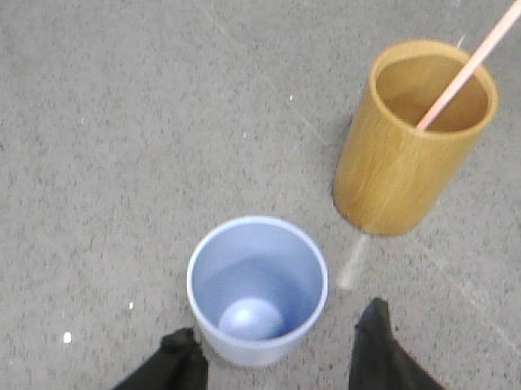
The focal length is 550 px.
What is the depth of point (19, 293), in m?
0.396
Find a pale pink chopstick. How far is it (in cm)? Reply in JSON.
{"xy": [511, 19], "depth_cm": 32.6}
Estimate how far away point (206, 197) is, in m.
0.444
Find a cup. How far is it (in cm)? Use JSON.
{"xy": [396, 168], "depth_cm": 35.8}
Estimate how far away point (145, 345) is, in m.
0.388
